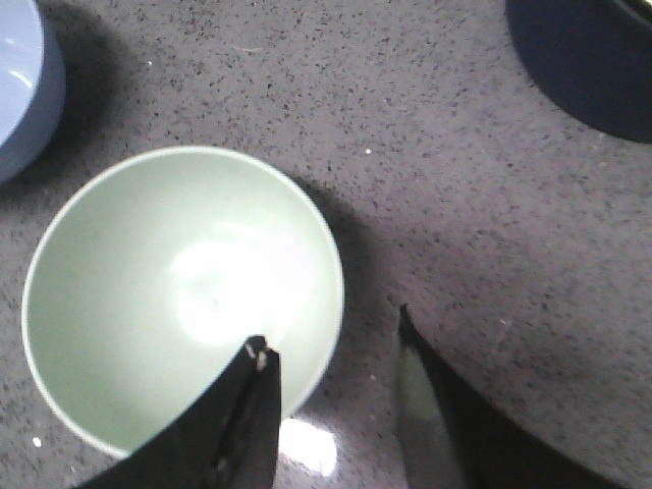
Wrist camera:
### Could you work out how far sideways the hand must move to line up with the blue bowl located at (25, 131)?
Just about 13.7 centimeters left.

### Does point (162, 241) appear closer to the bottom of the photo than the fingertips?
No.

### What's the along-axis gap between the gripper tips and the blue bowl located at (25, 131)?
Around 13.4 centimeters forward.

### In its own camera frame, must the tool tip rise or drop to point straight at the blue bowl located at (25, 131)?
Up, in the camera frame.

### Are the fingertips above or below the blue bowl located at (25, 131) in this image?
The fingertips appear below the blue bowl located at (25, 131) in the image.

